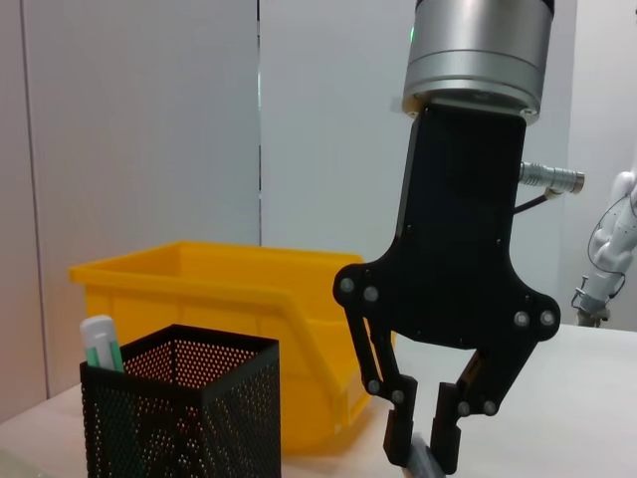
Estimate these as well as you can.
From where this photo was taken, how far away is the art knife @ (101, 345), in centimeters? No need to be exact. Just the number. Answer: 29
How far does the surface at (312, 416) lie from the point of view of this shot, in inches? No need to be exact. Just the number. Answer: 16
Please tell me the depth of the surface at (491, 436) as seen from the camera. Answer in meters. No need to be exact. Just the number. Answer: 0.45
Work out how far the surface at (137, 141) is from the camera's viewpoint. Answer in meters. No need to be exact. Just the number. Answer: 0.60
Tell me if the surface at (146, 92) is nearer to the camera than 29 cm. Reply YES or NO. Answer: NO
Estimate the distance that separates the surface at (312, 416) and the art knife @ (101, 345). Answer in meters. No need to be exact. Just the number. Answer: 0.17
